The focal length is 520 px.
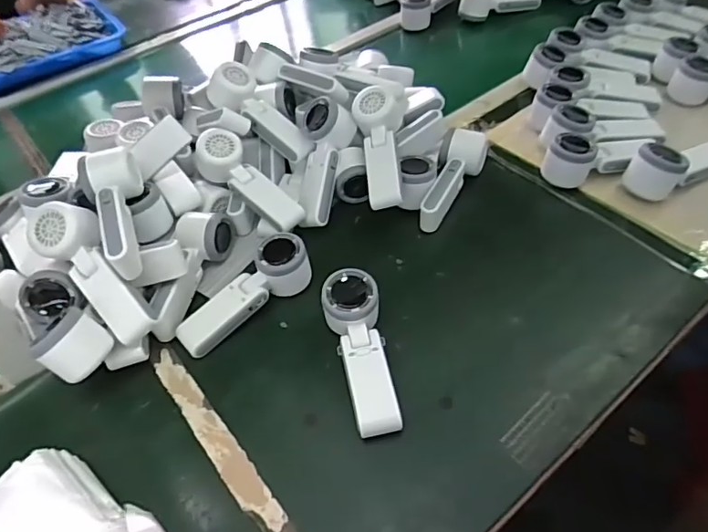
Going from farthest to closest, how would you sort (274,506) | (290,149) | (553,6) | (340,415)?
(553,6) → (290,149) → (340,415) → (274,506)

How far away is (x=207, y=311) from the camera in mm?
565

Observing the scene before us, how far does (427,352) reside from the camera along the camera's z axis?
0.537 metres

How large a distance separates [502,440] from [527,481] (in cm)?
4.1

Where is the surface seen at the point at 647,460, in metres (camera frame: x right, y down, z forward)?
(0.601, 0.398, 1.072)

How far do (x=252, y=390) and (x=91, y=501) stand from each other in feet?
0.544

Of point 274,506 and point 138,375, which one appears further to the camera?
point 138,375

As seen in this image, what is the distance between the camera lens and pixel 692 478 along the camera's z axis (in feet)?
3.147

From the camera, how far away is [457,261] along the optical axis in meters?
0.611

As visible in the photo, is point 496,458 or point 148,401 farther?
point 148,401

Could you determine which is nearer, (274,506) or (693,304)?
(274,506)

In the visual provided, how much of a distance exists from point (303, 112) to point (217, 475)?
1.502 feet

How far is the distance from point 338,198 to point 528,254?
0.250m

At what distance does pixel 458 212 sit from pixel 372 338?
238 mm

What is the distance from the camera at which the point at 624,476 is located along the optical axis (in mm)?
1118

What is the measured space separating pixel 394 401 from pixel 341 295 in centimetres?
11.9

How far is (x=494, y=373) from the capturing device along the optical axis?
523 millimetres

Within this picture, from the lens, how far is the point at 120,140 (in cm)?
66.9

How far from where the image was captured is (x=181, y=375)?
1.780ft

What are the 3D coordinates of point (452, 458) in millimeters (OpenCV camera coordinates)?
(87, 172, 465)

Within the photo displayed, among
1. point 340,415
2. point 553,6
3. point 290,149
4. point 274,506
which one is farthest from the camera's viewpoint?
point 553,6

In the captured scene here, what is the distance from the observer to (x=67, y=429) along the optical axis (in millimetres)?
512

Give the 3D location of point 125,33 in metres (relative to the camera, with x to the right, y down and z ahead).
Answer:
(-0.491, -0.500, 1.100)
